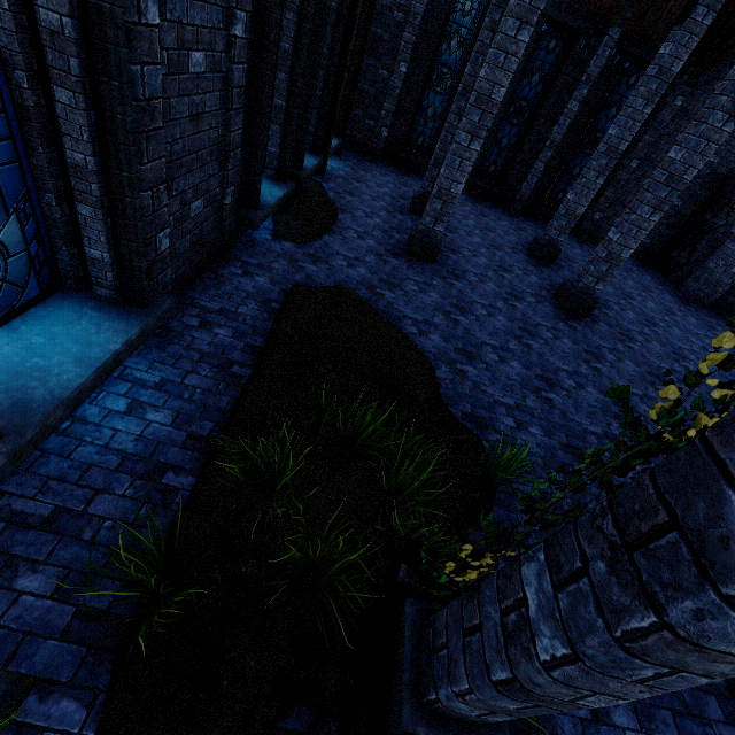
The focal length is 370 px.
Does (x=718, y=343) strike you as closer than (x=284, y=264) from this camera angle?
Yes

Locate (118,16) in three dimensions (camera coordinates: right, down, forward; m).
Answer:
(-1.57, -2.22, 2.32)

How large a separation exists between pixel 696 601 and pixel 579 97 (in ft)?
53.3

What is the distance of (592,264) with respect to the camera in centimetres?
836

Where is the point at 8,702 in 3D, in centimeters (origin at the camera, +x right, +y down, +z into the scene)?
(-201, 188, 206)

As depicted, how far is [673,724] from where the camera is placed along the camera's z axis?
302cm

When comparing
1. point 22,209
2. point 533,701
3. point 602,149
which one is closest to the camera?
point 533,701

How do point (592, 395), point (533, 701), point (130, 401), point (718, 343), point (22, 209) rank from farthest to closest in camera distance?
point (592, 395) > point (130, 401) > point (22, 209) > point (533, 701) > point (718, 343)

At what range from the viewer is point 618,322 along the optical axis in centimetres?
946

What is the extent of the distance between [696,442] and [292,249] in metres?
6.75

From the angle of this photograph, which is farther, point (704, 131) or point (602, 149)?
point (602, 149)

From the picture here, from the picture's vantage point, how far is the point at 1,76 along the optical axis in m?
2.41

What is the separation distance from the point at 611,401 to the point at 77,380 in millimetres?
7511

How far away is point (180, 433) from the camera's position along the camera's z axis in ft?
11.7

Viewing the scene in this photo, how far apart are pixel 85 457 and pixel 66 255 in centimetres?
179

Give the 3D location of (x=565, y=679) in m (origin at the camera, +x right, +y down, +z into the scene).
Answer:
(0.76, 1.20, 1.41)

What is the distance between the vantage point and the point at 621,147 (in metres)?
9.27

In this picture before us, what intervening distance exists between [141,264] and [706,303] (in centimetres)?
1724

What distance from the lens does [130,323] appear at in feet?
11.6

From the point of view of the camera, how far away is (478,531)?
377 centimetres

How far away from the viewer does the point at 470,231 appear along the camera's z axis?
11.3 metres

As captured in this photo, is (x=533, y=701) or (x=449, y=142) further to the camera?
(x=449, y=142)

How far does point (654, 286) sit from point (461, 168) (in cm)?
1042
